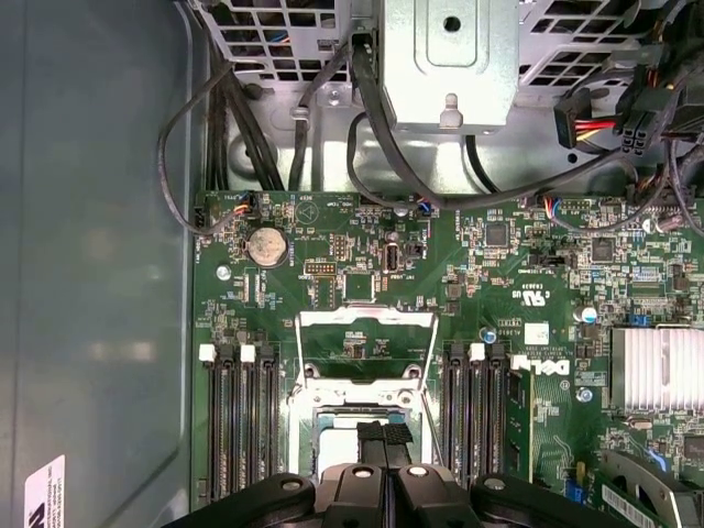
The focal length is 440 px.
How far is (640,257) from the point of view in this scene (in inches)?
9.25

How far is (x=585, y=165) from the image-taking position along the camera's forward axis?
0.714 ft

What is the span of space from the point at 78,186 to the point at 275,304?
4.53 inches

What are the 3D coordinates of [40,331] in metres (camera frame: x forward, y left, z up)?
(0.121, 0.088, -0.017)

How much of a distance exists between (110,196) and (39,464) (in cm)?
8.9

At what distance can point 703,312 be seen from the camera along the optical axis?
234 millimetres

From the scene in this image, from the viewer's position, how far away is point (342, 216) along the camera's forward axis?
0.23 m

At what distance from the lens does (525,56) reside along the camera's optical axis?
0.688ft

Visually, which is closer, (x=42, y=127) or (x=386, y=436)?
(x=42, y=127)

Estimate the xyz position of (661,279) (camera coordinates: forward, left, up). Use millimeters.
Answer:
(235, -169, -6)

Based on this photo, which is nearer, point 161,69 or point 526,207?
point 161,69

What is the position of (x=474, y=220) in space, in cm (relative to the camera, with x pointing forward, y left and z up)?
(23.5, -6.6, 2.6)

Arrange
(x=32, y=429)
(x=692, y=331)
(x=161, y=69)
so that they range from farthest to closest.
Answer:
(x=692, y=331) → (x=161, y=69) → (x=32, y=429)

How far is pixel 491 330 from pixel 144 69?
205 millimetres

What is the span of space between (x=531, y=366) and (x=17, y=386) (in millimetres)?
222

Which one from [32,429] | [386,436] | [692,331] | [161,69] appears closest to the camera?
[32,429]

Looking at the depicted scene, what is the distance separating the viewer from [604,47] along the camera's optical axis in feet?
0.66

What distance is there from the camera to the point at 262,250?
227 mm

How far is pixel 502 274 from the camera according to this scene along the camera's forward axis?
234mm

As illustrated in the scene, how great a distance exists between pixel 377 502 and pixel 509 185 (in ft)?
0.66

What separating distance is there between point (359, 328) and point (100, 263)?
0.418ft

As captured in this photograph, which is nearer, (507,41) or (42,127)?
(42,127)

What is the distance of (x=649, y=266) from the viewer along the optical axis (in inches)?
9.25
